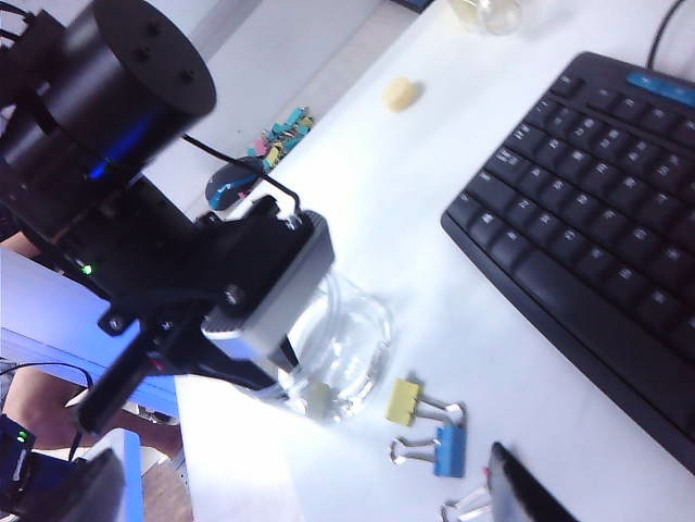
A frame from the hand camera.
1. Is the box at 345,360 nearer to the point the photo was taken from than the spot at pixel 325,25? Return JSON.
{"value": true}
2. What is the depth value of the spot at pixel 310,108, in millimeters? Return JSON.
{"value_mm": 702}
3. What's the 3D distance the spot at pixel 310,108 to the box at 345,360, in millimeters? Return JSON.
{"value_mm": 451}
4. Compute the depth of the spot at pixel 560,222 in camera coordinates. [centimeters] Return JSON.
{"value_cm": 27.4}
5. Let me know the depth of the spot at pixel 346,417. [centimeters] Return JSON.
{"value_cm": 33.3}
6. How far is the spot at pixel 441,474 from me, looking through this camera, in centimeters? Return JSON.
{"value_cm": 26.7}
